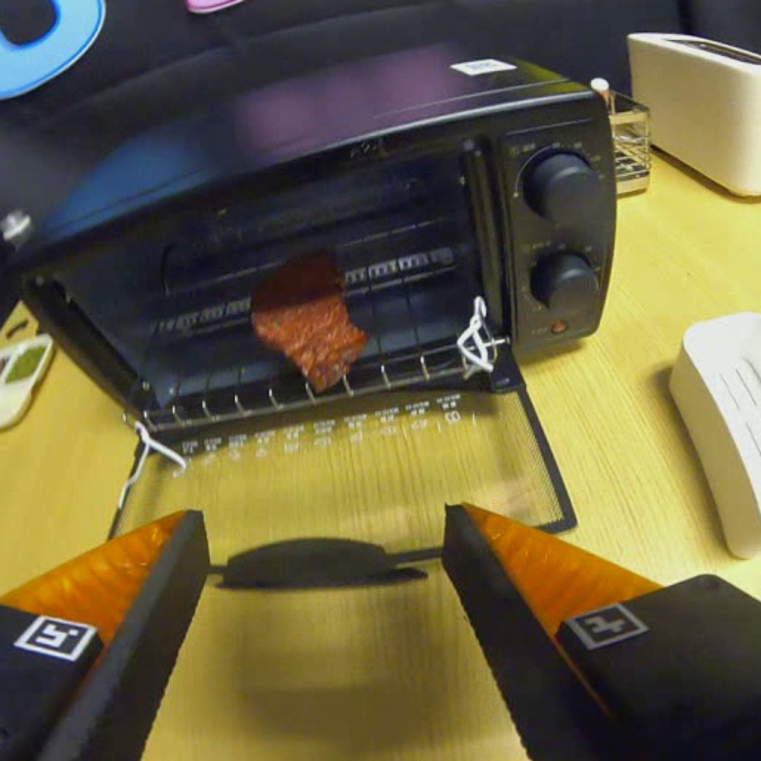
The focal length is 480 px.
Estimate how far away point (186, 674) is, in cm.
19.9
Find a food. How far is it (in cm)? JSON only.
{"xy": [308, 321], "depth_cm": 27.2}
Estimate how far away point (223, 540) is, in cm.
27.2
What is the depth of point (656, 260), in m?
0.330
